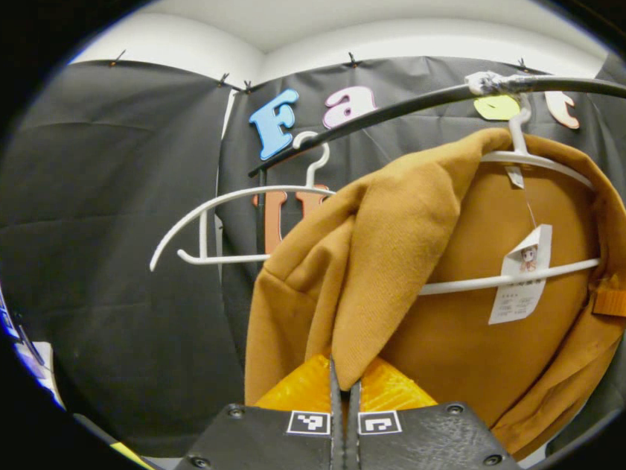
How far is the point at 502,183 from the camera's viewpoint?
11.6 cm

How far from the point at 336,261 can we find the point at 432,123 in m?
0.73

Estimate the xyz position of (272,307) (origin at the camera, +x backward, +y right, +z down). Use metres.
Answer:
(-0.133, -0.024, 0.047)

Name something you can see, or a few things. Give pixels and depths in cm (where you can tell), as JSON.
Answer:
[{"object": "brown garment", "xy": [467, 299], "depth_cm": 12.4}, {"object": "black rail", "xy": [563, 85]}, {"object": "white hanger", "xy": [524, 157]}]

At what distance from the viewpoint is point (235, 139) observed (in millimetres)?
904

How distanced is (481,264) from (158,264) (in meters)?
0.89

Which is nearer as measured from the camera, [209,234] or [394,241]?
[394,241]

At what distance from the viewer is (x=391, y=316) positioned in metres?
0.10

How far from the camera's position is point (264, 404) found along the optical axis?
0.239 feet

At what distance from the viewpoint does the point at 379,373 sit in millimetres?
95

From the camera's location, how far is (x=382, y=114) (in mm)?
199

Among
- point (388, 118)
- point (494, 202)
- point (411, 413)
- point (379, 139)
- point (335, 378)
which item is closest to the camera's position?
point (411, 413)

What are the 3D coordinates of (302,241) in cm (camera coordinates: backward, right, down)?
(-12.8, -0.6, 0.4)

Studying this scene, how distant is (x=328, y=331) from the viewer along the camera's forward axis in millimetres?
117

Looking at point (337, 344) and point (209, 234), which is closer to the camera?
point (337, 344)

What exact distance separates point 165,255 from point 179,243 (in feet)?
0.24

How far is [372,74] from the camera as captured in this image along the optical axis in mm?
697

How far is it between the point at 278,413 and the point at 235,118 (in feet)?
3.73
